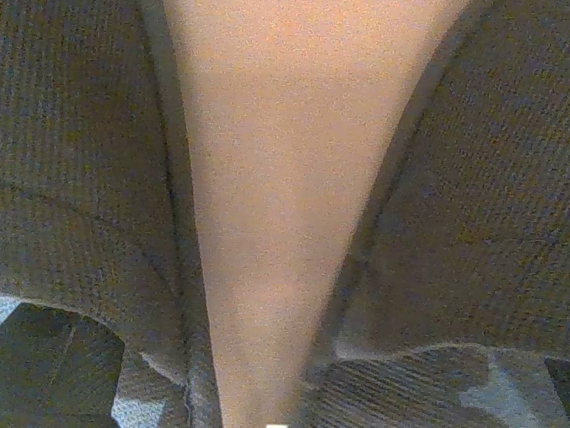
Input: Point (292, 55) — depth? I need it in centimeters. Tell me briefly.
Output: Estimated at 13.1 cm.
Input: Depth estimate for point (257, 58), please. I need it in centimeters. Tell me briefly.
Output: 13.1 cm from the camera.
Input: Could you work out the distance between point (292, 55) and point (219, 249)? I need it in centimeters. Tell me briefly.
Output: I'd say 6.1 cm.
Input: For this image, determine the depth of point (214, 185). I need it in centimeters. Tell me briefly.
Output: 13.5 cm or so.
Input: Quick one: depth of point (221, 178)? I need it in centimeters. Tell me briefly.
Output: Its depth is about 13.5 cm.
Input: Estimate the distance between the camera and point (219, 249). I need it in centimeters. Tell me briefly.
Output: I'd say 13.6 cm.
